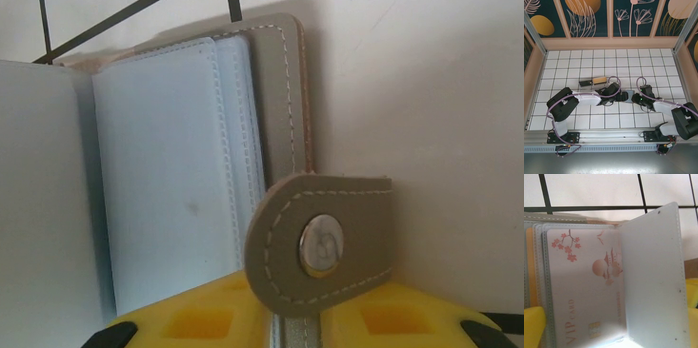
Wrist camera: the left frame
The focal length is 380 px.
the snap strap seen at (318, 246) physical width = 0.024 meters
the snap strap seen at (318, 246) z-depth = 0.064 meters
